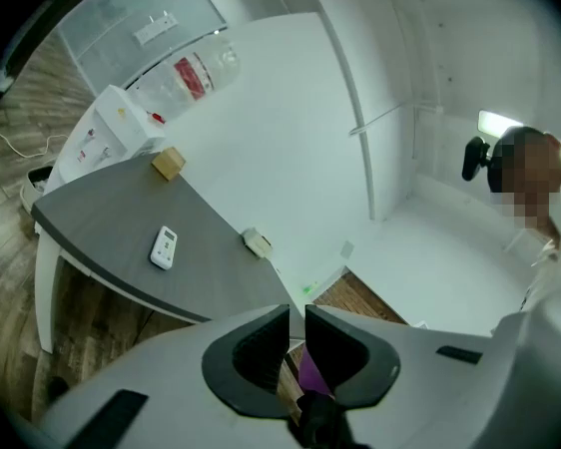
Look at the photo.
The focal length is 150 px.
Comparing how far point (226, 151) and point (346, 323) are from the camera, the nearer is point (346, 323).
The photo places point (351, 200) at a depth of 148.1 centimeters.
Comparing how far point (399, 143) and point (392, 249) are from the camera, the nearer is point (399, 143).
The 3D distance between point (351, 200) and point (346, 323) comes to 161.4 centimeters.
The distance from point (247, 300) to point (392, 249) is 194.6 centimeters.
